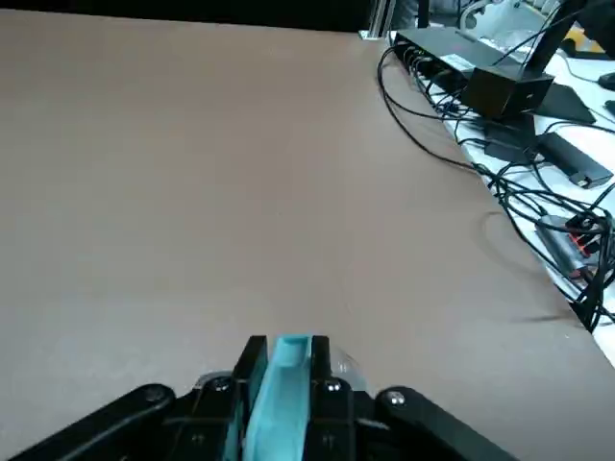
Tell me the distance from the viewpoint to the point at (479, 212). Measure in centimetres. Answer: I'd estimate 57.0 cm.
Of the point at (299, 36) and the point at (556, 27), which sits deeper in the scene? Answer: It would be the point at (299, 36).
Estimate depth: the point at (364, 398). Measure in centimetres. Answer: I'd say 11.3 cm.
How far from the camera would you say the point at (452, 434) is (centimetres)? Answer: Estimated at 8.7 cm.
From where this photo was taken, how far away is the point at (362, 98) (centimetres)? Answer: Approximately 75.9 cm.
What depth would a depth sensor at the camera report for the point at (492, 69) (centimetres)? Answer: I'd say 71.0 cm.
